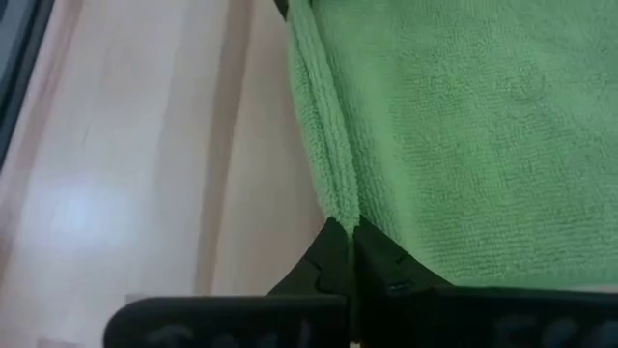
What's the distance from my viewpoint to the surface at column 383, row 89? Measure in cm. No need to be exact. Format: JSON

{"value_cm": 14}

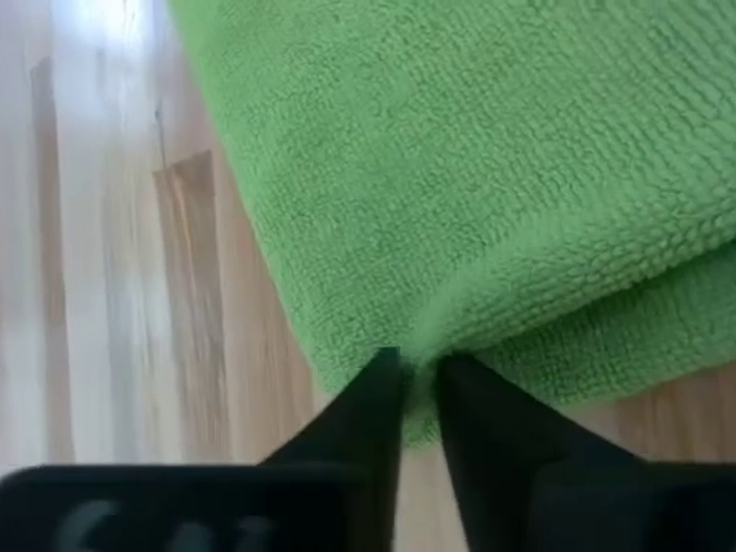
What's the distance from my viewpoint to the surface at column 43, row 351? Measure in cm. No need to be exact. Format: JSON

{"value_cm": 28}

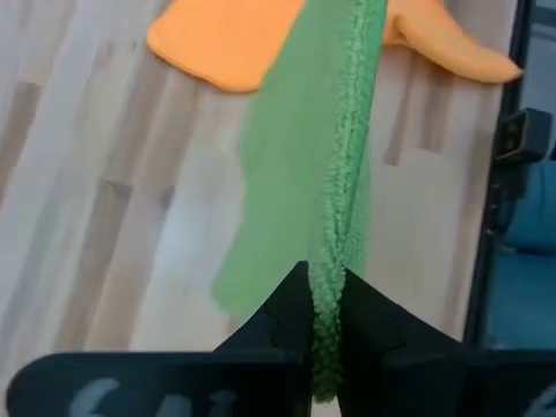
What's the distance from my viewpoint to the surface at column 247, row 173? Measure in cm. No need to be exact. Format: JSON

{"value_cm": 40}

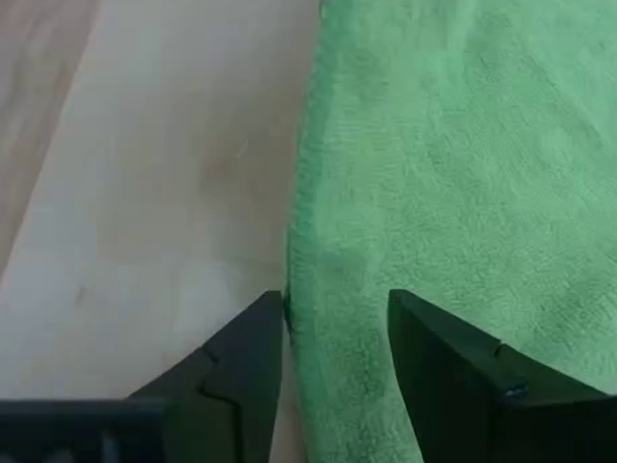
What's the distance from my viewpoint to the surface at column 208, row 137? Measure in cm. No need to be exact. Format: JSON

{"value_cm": 14}

